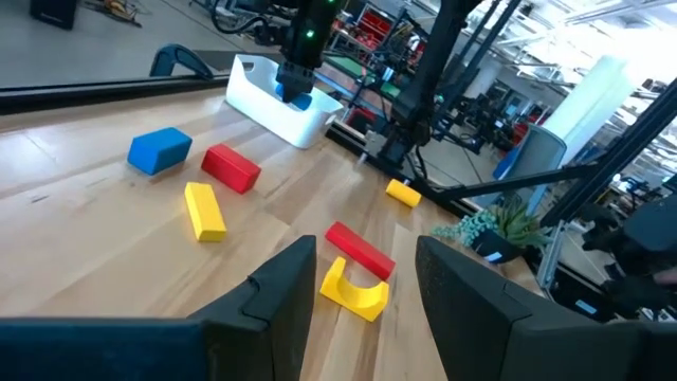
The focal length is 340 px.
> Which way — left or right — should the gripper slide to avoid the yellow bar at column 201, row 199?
right
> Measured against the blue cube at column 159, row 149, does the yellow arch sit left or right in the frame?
right
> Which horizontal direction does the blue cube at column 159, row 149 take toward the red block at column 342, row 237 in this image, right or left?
right
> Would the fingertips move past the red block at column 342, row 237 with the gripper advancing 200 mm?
No
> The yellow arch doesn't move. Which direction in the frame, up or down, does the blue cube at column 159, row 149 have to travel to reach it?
down
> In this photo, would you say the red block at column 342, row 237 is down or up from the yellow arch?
up
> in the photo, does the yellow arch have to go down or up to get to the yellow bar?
up
